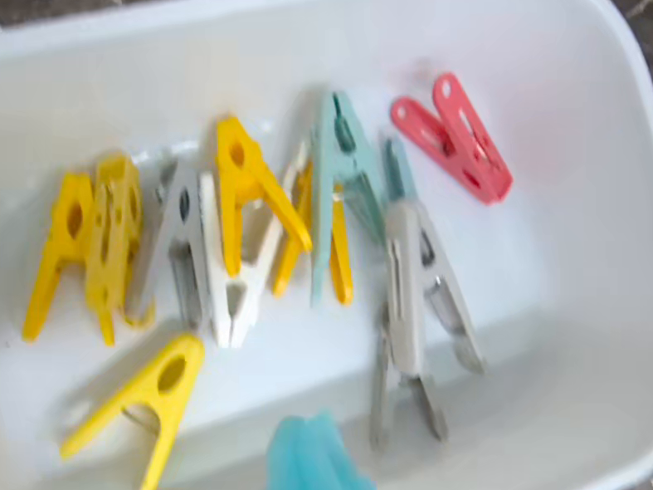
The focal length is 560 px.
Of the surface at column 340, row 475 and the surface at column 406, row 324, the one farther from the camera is the surface at column 406, row 324.
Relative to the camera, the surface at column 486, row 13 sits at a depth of 20.9cm.
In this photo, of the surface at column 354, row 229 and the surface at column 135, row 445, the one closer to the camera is the surface at column 135, row 445.
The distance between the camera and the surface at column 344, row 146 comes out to 21.3cm.
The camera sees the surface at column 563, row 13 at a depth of 20.6cm.
